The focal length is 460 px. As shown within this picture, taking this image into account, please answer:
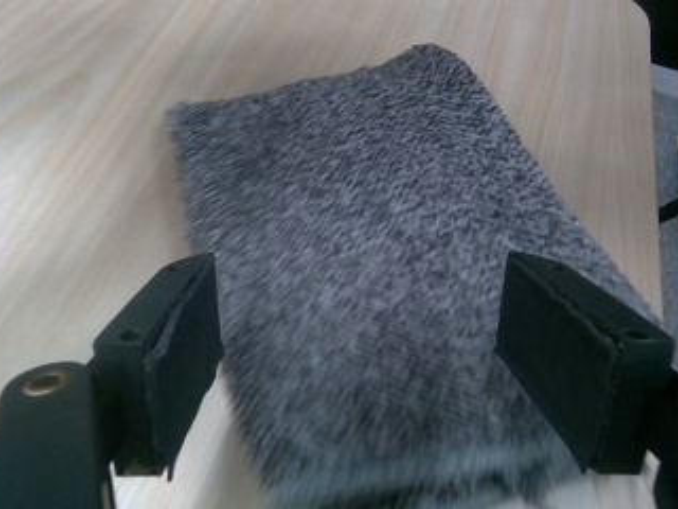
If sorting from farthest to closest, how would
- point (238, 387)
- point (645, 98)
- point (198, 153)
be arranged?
point (645, 98) → point (198, 153) → point (238, 387)

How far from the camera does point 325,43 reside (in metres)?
0.217

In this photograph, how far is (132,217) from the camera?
0.155 meters

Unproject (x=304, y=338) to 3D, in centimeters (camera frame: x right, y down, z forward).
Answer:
(-0.8, 2.0, 10.8)

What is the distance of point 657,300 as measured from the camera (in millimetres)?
172

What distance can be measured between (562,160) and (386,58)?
9.2 cm

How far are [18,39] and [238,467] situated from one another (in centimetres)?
19.7

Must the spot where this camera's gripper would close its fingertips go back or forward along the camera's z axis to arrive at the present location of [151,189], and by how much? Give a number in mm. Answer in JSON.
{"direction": "forward", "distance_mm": 48}

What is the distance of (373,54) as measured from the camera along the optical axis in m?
0.218

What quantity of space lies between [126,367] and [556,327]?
6.9 centimetres

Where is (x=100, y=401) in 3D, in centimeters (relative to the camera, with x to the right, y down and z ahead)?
(-3.4, 2.1, 6.3)

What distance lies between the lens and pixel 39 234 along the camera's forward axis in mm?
147

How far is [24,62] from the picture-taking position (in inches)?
7.18

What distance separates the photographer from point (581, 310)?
2.95 inches

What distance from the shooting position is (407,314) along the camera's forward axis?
114mm

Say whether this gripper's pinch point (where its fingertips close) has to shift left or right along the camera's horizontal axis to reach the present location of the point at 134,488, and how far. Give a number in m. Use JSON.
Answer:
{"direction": "left", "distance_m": 0.057}

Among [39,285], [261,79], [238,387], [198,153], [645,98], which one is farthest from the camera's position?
[645,98]

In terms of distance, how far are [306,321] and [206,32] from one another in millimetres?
162

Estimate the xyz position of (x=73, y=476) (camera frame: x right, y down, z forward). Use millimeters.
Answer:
(-29, 24, 48)

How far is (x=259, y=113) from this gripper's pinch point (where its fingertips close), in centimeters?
9.6

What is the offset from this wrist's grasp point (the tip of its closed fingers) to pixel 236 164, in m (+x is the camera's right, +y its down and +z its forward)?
(-0.040, -0.040, 0.048)

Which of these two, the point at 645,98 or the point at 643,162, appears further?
the point at 645,98

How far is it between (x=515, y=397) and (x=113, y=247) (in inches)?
5.01

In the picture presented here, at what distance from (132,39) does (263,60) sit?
0.059 metres

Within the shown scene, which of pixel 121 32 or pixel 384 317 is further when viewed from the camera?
pixel 121 32

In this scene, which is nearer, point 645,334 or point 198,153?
point 645,334

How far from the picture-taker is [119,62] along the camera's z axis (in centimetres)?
19.1
